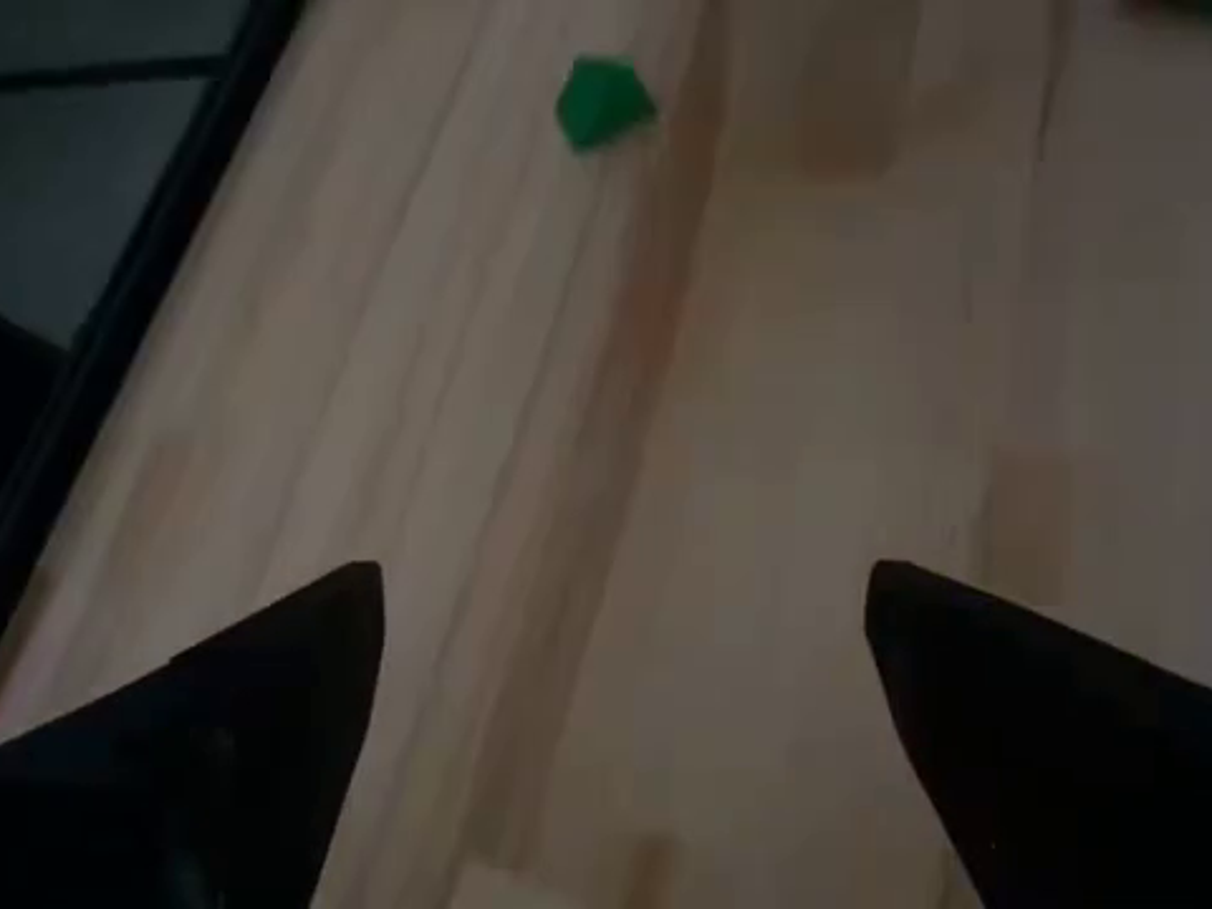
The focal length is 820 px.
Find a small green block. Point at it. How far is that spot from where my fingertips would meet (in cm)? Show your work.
Where the fingertips would meet: at (634, 604), depth ≈ 11.0 cm
Small green block: at (607, 102), depth ≈ 35.1 cm
Forward = object depth − fingertip depth = 35.1 − 11.0 = 24.1 cm
Right of the fingertips ≈ 1.1 cm
Down from the fingertips ≈ -17.4 cm
Total distance = √(forward² + right² + down²) = √(24.1² + 1.1² + (-17.4)²) = 29.7 cm
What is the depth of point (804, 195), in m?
0.31
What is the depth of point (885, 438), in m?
0.27
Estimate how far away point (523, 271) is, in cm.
34.5
